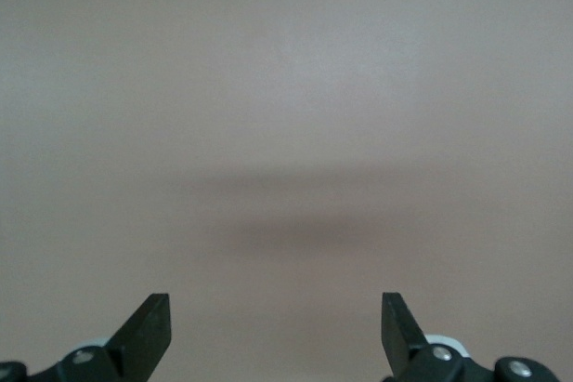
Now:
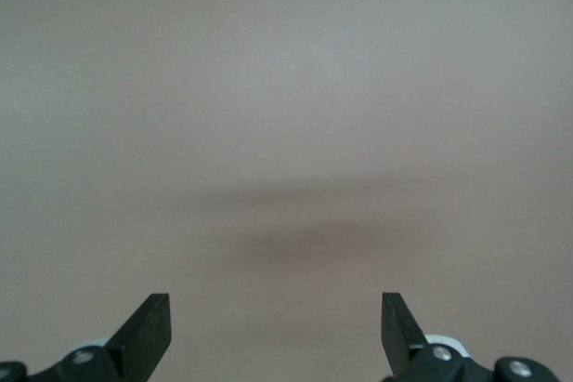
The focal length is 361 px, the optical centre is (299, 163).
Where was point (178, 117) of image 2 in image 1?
[216, 126]
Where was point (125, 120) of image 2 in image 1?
[161, 127]
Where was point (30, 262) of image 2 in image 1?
[57, 266]
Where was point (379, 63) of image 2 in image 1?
[429, 80]
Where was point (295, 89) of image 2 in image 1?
[339, 103]
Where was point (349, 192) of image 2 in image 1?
[389, 213]
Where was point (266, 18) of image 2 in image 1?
[312, 27]
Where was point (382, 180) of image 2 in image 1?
[424, 202]
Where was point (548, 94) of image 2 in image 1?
out of view
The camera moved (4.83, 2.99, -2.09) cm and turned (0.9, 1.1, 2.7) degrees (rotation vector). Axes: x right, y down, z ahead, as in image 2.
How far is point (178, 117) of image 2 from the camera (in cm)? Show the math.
Same point in image 1: (216, 126)
Lens distortion: small
With the camera's turn undone = (216, 126) rotated by (-0.9, -1.1, -2.7) degrees = (207, 136)
Shift in x = 207 - 178 = 29 px
Pixels from centre = 207 - 299 = -92 px
Depth = (focal length * move right - pixels from centre * move ahead) / shift = (361 * 4.83 - (-92) * (-2.09)) / 29 = (1743.63 - 192.28) / 29 = 1551.35 / 29 = 53.5 cm
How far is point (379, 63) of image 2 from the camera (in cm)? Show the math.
Same point in image 1: (429, 80)
Lens distortion: small
With the camera's turn undone = (429, 80) rotated by (-0.9, -1.1, -2.7) degrees = (417, 81)
Shift in x = 417 - 379 = 38 px
Pixels from centre = 417 - 299 = 118 px
Depth = (focal length * move right - pixels from centre * move ahead) / shift = (361 * 4.83 - 118 * (-2.09)) / 38 = (1743.63 - (-246.62)) / 38 = 1990.25 / 38 = 52.4 cm
